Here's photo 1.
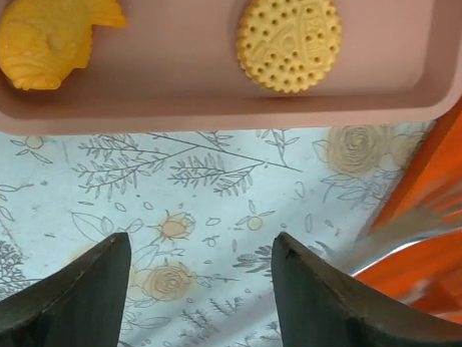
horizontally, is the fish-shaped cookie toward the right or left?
left
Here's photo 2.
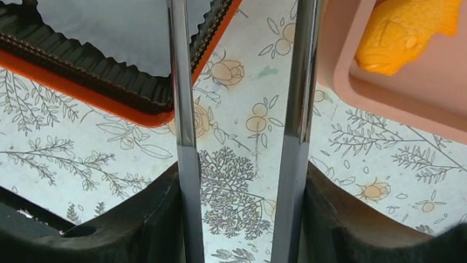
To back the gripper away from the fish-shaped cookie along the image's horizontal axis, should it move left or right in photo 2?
left
